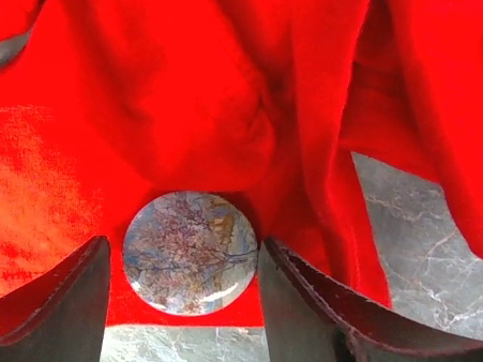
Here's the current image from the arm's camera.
How far does the TCP still need to travel forward to reach the level of the garment at <236, 59>?

0.6 centimeters

What side-to-side motion aligns the claw with the garment at <236, 59>?

1.2 centimeters right

